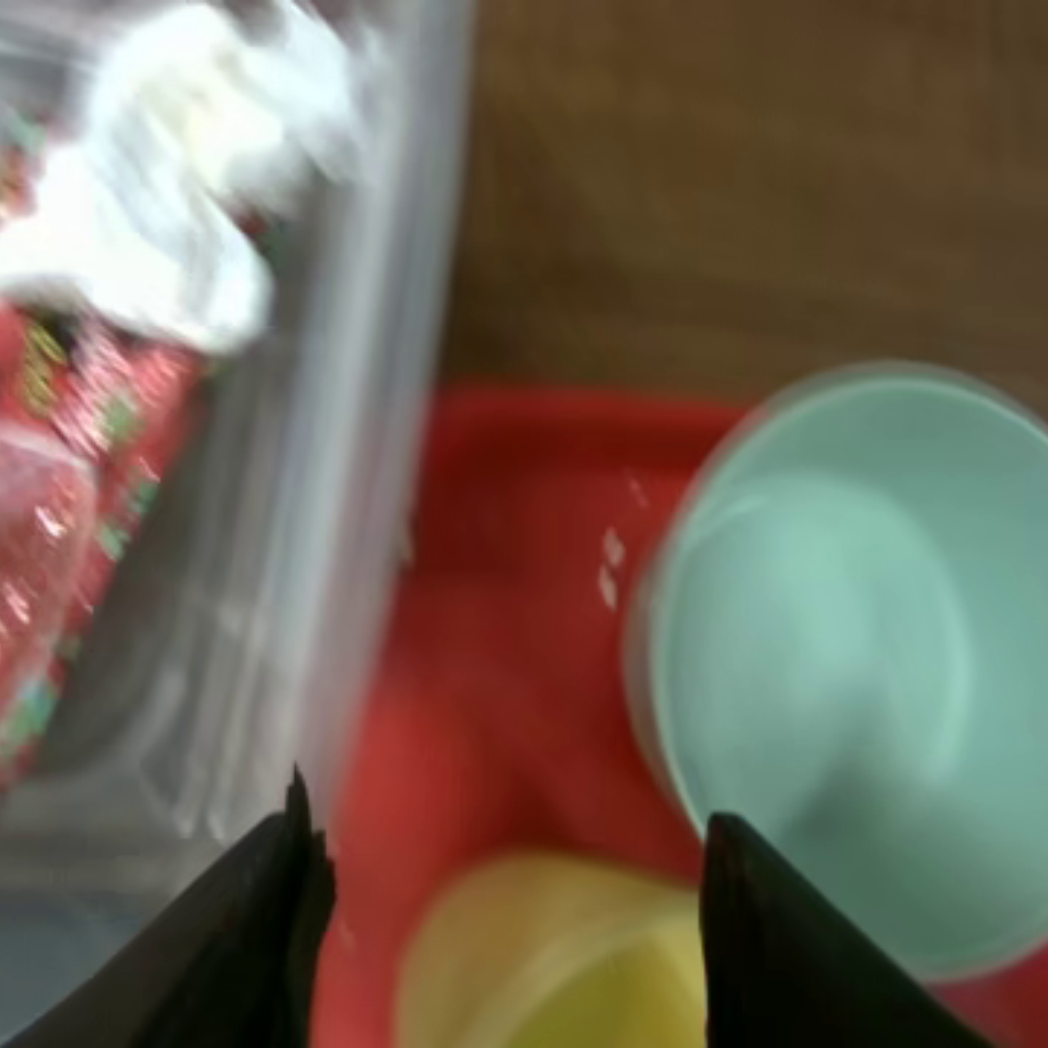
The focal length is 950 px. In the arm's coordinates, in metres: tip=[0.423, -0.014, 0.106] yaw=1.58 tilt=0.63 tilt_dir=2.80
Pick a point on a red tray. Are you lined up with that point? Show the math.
Red tray: pixel (496, 769)
Where the gripper would land if it went straight down: (378, 748)
Error right in the picture ≈ 0.026 m
Error up in the picture ≈ -0.005 m
Picture right, in the arm's axes = (cos(yaw), sin(yaw)) = (cos(1.58), sin(1.58)) = (-0.009, 1.000)
Picture up, in the arm's axes = (-sin(yaw), cos(yaw)) = (-1.000, -0.009)
Move = error right × picture right + error up × picture up = 0.026 × (-0.009, 1.000) + (-0.005) × (-1.000, -0.009) = (0.005, 0.026) m
Target = tip + move = (0.423, -0.014) + (0.005, 0.026) = (0.428, 0.012) m
Length of the move = √(0.005² + 0.026²) = 0.026 m
Lined up (within 0.02 m)? 0.026 ≥ 0.02, so no
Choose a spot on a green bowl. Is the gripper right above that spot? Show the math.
Green bowl: pixel (892, 659)
Where the gripper would land if it went straight down: (378, 748)
Error right in the picture ≈ 0.131 m
Error up in the picture ≈ 0.020 m
Picture right, in the arm's axes = (cos(yaw), sin(yaw)) = (cos(1.58), sin(1.58)) = (-0.009, 1.000)
Picture up, in the arm's axes = (-sin(yaw), cos(yaw)) = (-1.000, -0.009)
Move = error right × picture right + error up × picture up = 0.131 × (-0.009, 1.000) + 0.020 × (-1.000, -0.009) = (-0.021, 0.131) m
Target = tip + move = (0.423, -0.014) + (-0.021, 0.131) = (0.402, 0.117) m
Length of the move = √((-0.021)² + 0.131²) = 0.133 m
Lined up (within 0.02 m)? 0.133 ≥ 0.02, so no
